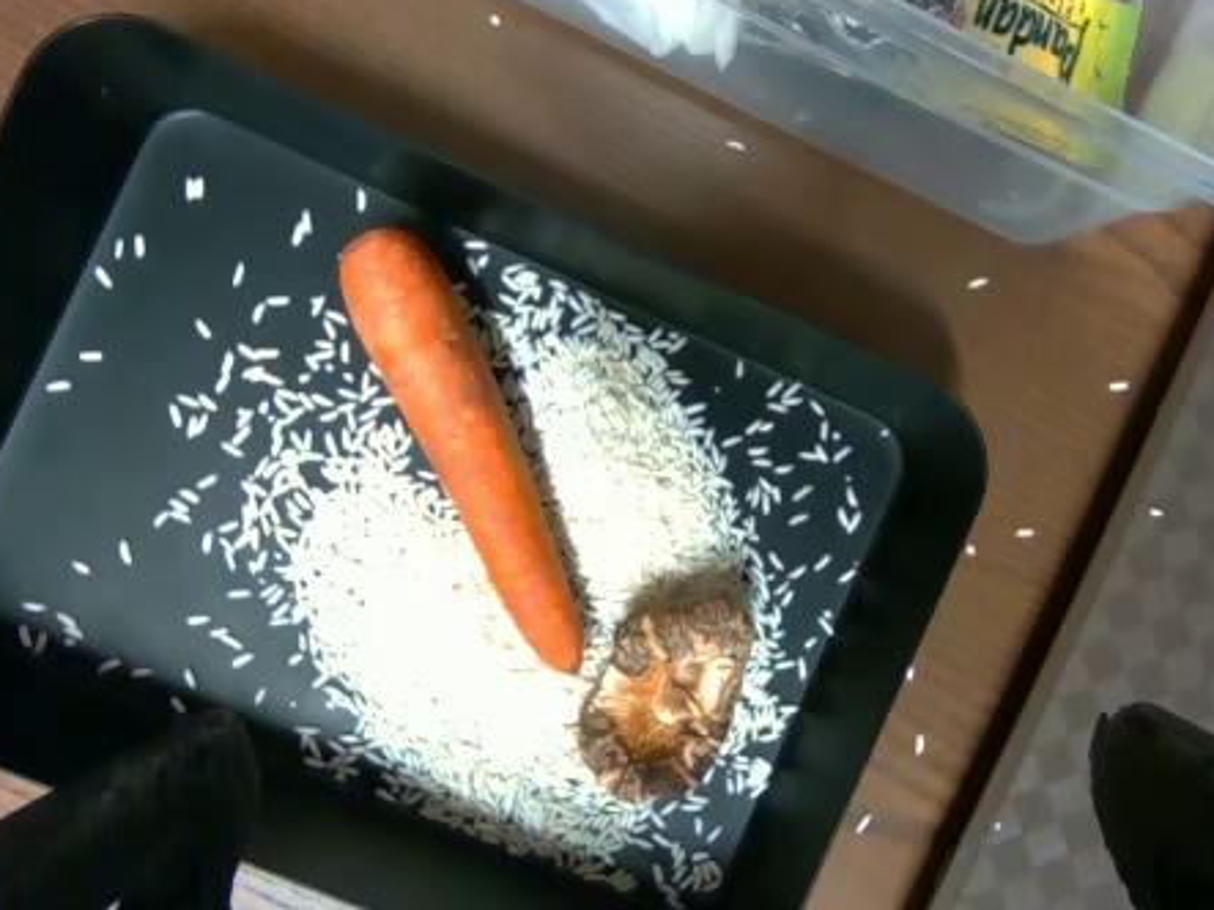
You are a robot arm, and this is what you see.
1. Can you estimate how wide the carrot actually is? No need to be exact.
24 millimetres.
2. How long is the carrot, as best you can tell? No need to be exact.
127 millimetres.
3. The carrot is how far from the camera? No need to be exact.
238 millimetres.
